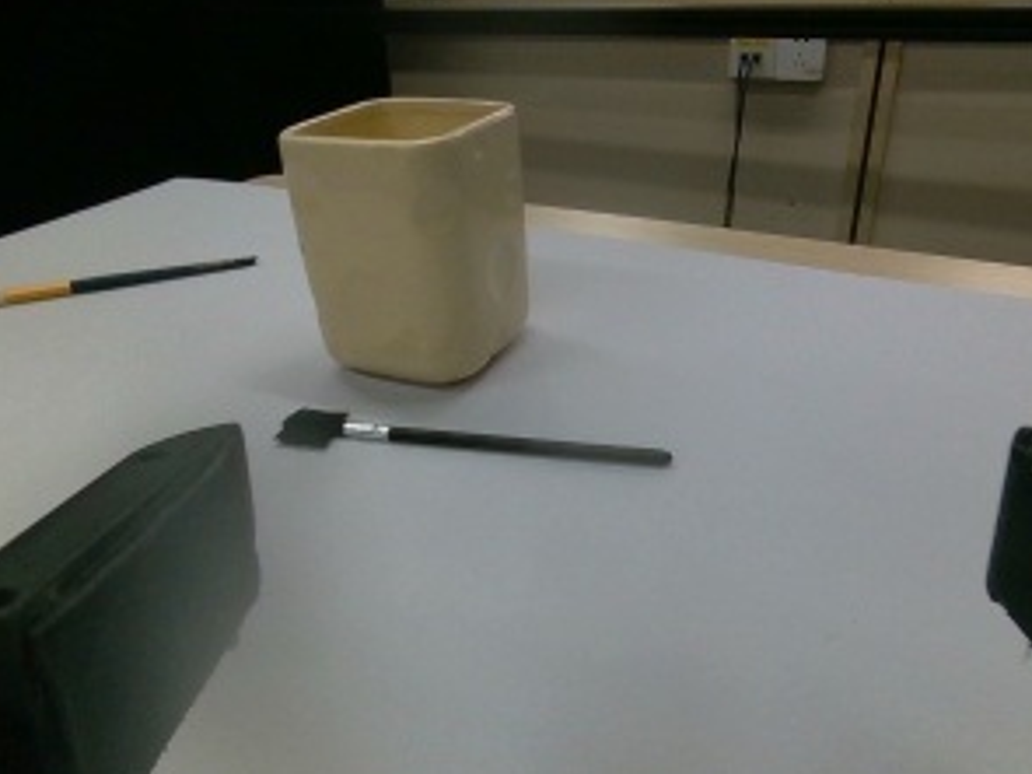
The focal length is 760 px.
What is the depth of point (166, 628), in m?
0.070
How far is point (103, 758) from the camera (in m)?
0.061
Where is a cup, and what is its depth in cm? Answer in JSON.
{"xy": [400, 162], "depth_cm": 28.5}
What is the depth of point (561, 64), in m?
1.551
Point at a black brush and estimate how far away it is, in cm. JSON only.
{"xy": [313, 425], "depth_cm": 32.2}
